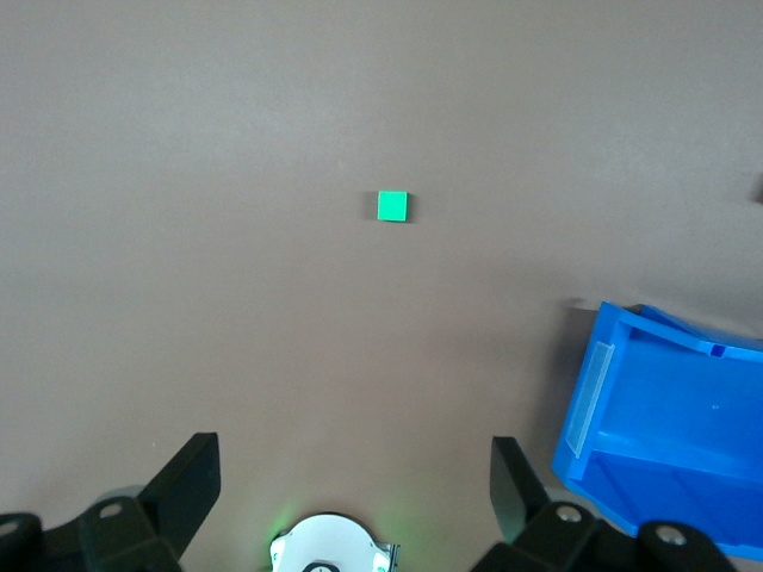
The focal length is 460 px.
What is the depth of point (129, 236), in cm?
60.3
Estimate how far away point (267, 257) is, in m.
0.597
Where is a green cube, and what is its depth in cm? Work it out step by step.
Position in the image: (394, 207)
Edges: (377, 206), (408, 206)
Span in the image = 408 - 377 = 31 px
Real span ~ 3.8 cm
Depth = focal length * real span / span in the image = 460 * 3.8 / 31 = 56.4 cm
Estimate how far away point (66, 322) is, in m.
0.635
